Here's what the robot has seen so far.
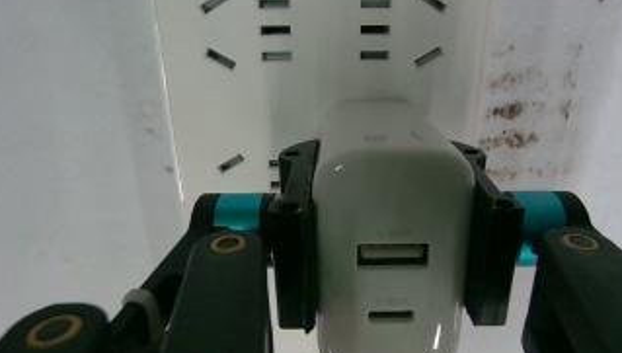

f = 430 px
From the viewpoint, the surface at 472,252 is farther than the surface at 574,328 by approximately 2.5 cm.
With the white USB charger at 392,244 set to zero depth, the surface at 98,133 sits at 6.4 cm.
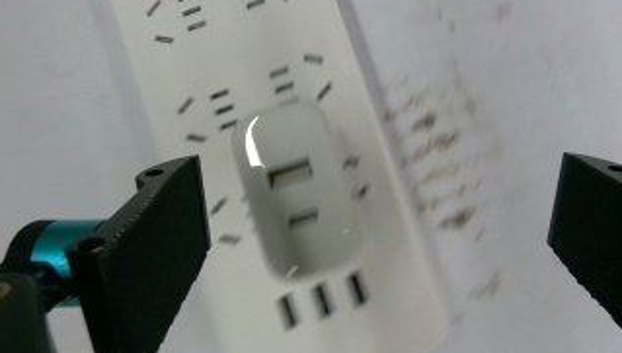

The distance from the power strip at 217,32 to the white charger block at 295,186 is 6.9 cm.
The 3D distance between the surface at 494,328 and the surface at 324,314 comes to 7.9 cm.
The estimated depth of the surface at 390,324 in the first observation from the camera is 8.7 cm.
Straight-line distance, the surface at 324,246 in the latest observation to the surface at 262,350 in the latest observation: 4.7 cm.
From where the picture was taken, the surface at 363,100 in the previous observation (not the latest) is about 11.4 cm away.
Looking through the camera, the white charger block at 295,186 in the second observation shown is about 16.5 cm away.
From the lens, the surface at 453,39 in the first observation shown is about 10.8 cm away.
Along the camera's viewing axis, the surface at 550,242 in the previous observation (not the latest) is 7.0 cm out.
